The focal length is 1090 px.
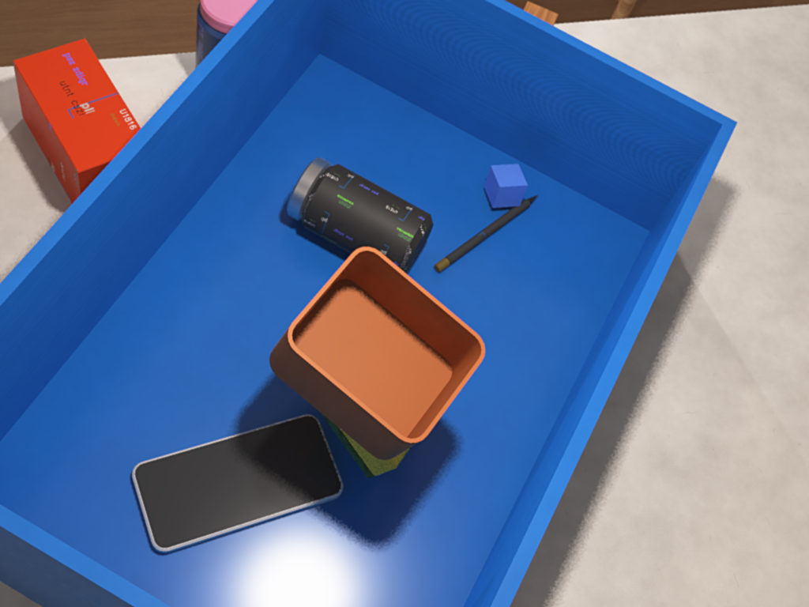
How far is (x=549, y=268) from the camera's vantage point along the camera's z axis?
1035 millimetres

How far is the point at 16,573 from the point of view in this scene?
0.75 m

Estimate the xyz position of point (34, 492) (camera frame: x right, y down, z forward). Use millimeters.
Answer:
(-285, 145, 841)

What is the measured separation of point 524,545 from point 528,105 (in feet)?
1.54

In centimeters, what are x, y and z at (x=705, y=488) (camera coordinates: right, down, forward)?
(26.2, 16.2, 95.3)

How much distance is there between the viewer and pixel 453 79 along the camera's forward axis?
3.450 feet

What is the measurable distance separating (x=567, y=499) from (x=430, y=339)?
19.6cm

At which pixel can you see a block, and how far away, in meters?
(505,186), 1.026 meters

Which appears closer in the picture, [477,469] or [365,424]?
[365,424]

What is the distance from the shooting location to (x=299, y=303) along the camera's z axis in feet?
3.17

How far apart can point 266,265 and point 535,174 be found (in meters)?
0.29

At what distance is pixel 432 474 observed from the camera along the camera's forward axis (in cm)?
90.9

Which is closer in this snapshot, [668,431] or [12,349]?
[12,349]

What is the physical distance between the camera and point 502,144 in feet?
3.56

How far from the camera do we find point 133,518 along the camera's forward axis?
0.84 meters

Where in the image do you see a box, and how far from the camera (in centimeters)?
(73, 112), 93.0 centimeters

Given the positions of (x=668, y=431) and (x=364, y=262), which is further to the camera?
(x=668, y=431)

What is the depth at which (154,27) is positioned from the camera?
2.17 m

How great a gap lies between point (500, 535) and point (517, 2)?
174.6cm
